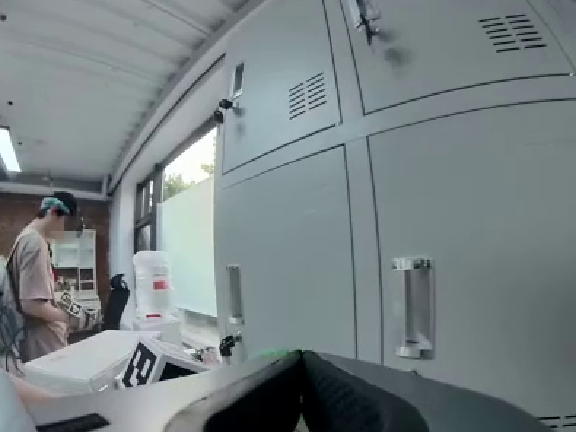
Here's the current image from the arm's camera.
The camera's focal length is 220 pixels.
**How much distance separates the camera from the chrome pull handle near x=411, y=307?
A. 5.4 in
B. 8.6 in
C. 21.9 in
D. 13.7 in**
B.

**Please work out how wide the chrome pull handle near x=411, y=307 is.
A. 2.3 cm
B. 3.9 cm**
B.

